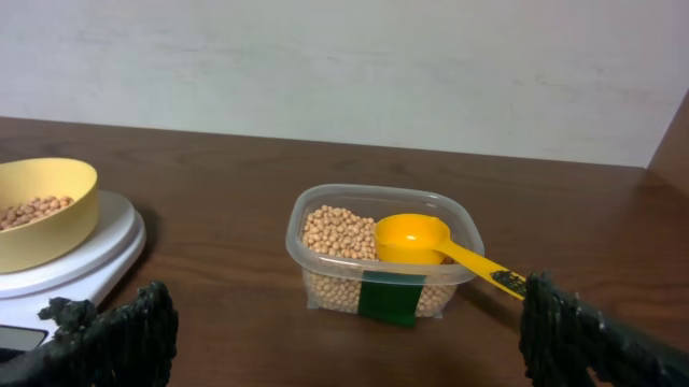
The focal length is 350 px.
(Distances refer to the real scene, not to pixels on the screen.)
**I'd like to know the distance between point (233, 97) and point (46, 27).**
Measured in 3D, the distance from point (233, 97) to point (46, 27) is 11.5 inches.

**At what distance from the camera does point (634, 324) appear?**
In this image, the depth of point (634, 324) is roughly 12.1 inches.

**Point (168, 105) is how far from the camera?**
Looking through the camera, point (168, 105) is about 23.5 inches away.

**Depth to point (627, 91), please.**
The distance between the lens and point (627, 91) is 22.6 inches.

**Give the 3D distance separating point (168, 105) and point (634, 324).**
As the crow flies, point (168, 105) to point (634, 324) is 26.8 inches.

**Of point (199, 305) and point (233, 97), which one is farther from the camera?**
Given point (233, 97) and point (199, 305), the farther one from the lens is point (233, 97).

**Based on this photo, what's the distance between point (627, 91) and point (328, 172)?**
Measured in 3D, the distance from point (627, 91) to point (328, 172) is 20.2 inches.

